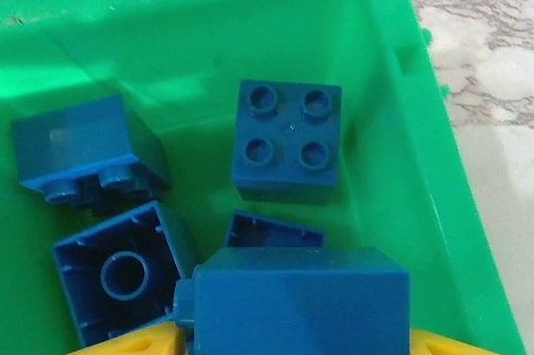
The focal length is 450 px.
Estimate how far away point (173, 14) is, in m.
0.106
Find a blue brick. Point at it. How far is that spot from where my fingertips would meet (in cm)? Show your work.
Where the fingertips would meet: at (290, 350), depth ≈ 9.3 cm
Blue brick: at (299, 339), depth ≈ 7.6 cm
Ahead = object depth - fingertip depth = 7.6 - 9.3 = -1.7 cm
Right of the fingertips ≈ 0.1 cm
Down from the fingertips ≈ -0.9 cm
Total distance = √(ahead² + right² + down²) = √((-1.7)² + 0.1² + (-0.9)²) = 1.9 cm
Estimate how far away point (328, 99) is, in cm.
13.4
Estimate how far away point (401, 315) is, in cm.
7.7
